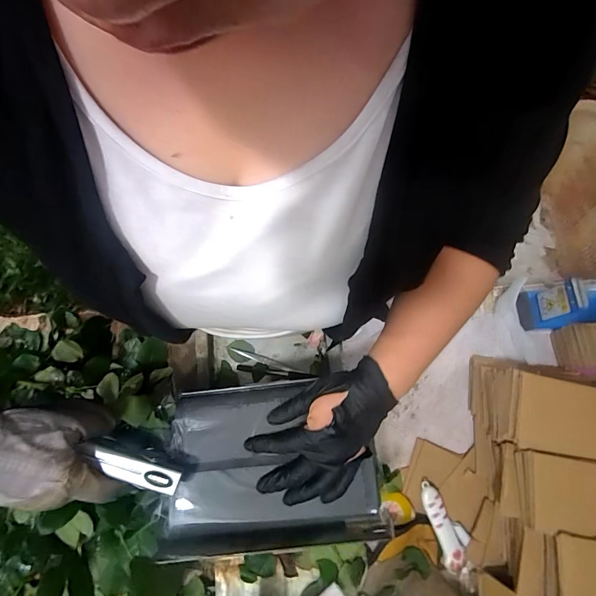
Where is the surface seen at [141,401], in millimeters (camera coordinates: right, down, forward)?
(-170, 113, 378)

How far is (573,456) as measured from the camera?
0.408m

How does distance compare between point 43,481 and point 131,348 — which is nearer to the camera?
point 43,481

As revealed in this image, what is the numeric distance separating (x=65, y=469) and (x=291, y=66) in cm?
34.0

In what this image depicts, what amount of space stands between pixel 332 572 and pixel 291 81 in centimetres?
53.8

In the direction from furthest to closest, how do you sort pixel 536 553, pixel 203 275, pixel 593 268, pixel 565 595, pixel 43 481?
pixel 593 268 > pixel 536 553 > pixel 565 595 > pixel 43 481 > pixel 203 275

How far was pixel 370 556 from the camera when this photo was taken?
44.9 centimetres

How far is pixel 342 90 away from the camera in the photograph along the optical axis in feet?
0.590

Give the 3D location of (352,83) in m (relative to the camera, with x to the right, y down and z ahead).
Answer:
(0.028, -0.110, 0.178)

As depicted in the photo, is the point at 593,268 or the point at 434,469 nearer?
the point at 434,469

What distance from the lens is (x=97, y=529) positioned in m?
0.383

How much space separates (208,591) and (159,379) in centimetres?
29.3

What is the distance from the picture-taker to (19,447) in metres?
0.269

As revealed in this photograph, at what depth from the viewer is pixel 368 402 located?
328mm

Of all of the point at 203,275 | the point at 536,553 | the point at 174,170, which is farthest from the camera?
the point at 536,553

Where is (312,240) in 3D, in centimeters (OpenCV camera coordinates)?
(0.9, -3.4, 20.6)

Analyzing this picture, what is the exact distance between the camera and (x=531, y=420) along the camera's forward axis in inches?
16.42

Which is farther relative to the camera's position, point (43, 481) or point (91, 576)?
point (91, 576)

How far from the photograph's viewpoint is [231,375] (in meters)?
0.543

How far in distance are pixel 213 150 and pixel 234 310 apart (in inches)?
4.10

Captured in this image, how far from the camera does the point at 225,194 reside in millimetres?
204

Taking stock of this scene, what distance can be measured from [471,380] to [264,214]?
0.467m

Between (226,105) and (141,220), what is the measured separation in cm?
8.0
